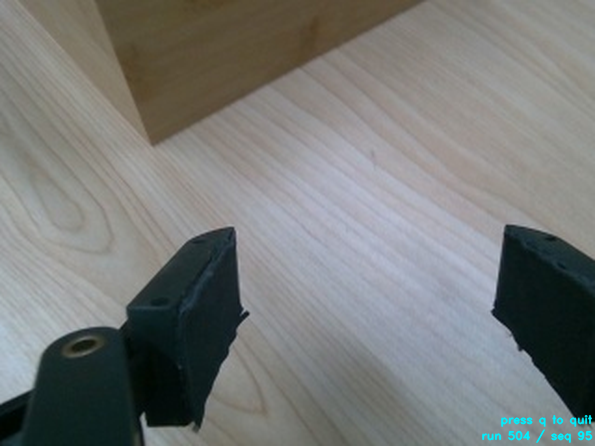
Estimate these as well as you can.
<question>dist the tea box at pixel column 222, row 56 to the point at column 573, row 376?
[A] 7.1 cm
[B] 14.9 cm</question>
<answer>B</answer>
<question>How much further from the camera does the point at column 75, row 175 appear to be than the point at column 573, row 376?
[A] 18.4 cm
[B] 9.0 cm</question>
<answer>B</answer>
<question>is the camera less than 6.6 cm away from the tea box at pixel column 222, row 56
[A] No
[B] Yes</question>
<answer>A</answer>
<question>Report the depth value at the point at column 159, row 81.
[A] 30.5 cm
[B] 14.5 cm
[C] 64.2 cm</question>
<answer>B</answer>
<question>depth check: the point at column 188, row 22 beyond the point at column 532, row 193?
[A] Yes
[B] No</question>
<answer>B</answer>
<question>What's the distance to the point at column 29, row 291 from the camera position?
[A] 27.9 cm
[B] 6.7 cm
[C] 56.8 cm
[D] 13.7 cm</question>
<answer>D</answer>
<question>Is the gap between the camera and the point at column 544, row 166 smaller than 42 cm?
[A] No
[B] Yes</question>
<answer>B</answer>
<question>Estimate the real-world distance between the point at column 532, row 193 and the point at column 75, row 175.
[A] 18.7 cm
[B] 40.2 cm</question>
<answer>A</answer>
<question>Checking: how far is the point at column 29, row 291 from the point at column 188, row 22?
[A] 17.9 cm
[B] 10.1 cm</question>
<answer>B</answer>
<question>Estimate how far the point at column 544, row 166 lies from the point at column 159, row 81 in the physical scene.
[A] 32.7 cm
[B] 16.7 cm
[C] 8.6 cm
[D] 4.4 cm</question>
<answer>B</answer>
